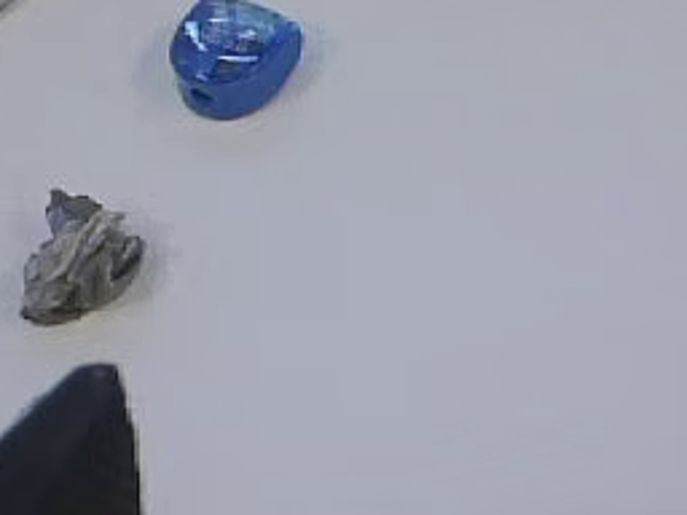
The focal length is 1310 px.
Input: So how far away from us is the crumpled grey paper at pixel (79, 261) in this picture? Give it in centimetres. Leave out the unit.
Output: 37.9
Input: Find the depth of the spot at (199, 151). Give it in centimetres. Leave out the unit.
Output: 41.6
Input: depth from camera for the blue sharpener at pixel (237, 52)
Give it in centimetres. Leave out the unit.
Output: 41.2
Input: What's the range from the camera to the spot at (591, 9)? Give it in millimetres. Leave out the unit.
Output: 430
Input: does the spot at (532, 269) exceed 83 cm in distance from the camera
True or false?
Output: false
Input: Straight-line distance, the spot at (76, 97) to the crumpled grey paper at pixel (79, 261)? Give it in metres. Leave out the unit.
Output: 0.077
